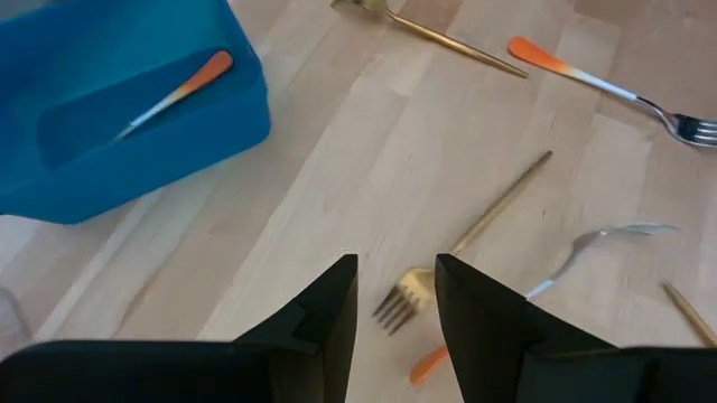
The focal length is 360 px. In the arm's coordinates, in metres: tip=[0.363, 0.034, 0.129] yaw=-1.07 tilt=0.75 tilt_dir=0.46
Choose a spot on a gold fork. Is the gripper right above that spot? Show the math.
Gold fork: at (406, 297)
Where the gripper would land: (372, 316)
Offset right in the picture ≈ 0.022 m
Offset up in the picture ≈ 0.011 m
Picture right, in the arm's axes = (cos(yaw), sin(yaw)) = (cos(-1.07), sin(-1.07)) = (0.480, -0.877)
Picture up, in the arm's axes = (-sin(yaw), cos(yaw)) = (0.877, 0.480)
Move = offset right × picture right + offset up × picture up = 0.022 × (0.480, -0.877) + 0.011 × (0.877, 0.480) = (0.020, -0.014) m
Goal = tip + move = (0.363, 0.034) + (0.020, -0.014) = (0.383, 0.020) m
Length of the move = √(0.020² + (-0.014)²) = 0.024 m
Lined up (within 0.02 m)? 0.024 ≥ 0.02, so no
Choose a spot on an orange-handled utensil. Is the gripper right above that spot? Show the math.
Orange-handled utensil: at (174, 95)
Where the gripper would land: (372, 316)
Offset right in the picture ≈ -0.155 m
Offset up in the picture ≈ 0.166 m
Picture right, in the arm's axes = (cos(yaw), sin(yaw)) = (cos(-1.07), sin(-1.07)) = (0.480, -0.877)
Picture up, in the arm's axes = (-sin(yaw), cos(yaw)) = (0.877, 0.480)
Move = offset right × picture right + offset up × picture up = -0.155 × (0.480, -0.877) + 0.166 × (0.877, 0.480) = (0.071, 0.216) m
Goal = tip + move = (0.363, 0.034) + (0.071, 0.216) = (0.434, 0.250) m
Length of the move = √(0.071² + 0.216²) = 0.227 m
Lined up (within 0.02 m)? 0.227 ≥ 0.02, so no
